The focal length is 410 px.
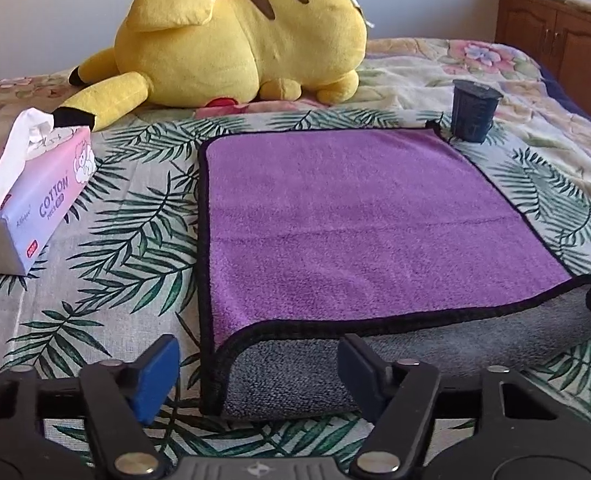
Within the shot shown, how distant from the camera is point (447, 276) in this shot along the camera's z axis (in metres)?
0.274

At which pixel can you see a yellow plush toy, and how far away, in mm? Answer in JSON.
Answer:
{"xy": [240, 38], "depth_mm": 527}

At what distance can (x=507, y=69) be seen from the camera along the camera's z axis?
83.6cm

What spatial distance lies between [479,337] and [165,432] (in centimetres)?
18.2

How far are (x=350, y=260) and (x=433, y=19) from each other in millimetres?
1694

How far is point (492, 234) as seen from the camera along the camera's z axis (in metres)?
0.317

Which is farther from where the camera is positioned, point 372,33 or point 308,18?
point 372,33

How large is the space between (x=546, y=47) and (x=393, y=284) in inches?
65.31

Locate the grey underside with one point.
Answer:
(393,353)

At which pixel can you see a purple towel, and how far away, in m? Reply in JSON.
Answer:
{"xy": [356, 225], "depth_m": 0.313}

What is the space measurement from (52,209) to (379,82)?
59.2 cm

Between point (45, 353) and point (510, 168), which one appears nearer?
point (45, 353)

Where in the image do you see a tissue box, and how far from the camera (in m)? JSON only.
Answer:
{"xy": [20, 203], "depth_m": 0.240}

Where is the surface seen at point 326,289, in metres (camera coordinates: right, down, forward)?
(0.019, 0.031, 0.257)

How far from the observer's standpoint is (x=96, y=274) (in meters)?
0.262

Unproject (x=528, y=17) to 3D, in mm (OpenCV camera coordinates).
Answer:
(1023, -949, 1365)

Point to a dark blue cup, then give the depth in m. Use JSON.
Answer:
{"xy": [474, 109], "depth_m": 0.446}

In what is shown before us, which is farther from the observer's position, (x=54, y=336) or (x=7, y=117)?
(x=7, y=117)

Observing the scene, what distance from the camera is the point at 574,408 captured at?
18.6 centimetres

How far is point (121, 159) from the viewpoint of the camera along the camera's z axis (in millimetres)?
383

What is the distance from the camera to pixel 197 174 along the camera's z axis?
0.374 metres

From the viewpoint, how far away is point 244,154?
39.7 cm
